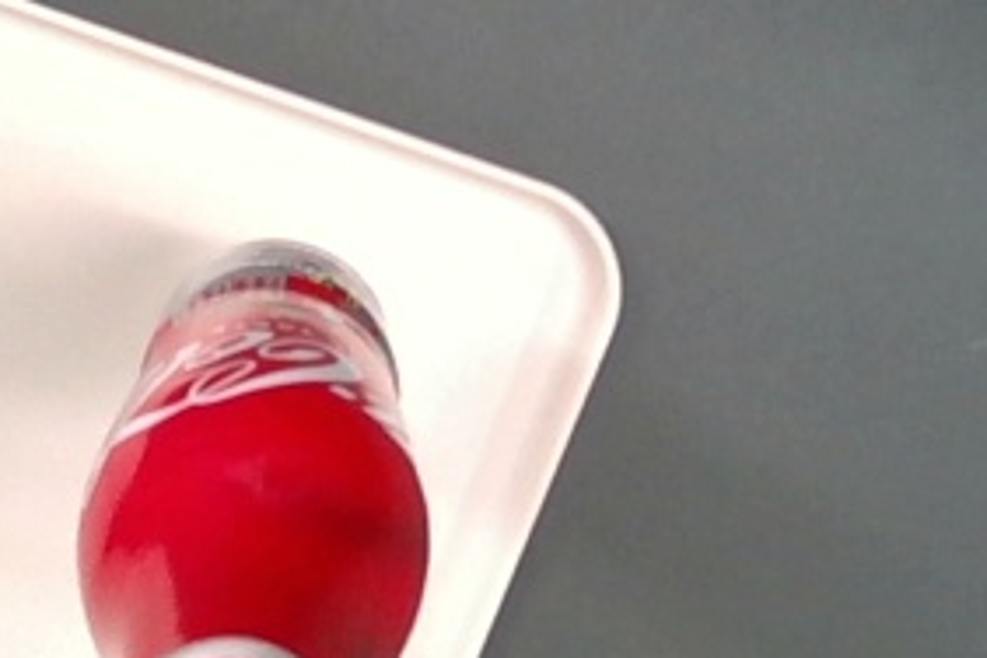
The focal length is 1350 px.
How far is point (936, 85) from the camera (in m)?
0.385
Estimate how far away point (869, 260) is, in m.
0.395
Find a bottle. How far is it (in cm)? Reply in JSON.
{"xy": [257, 526], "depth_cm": 16.0}
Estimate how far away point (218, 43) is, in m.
0.378
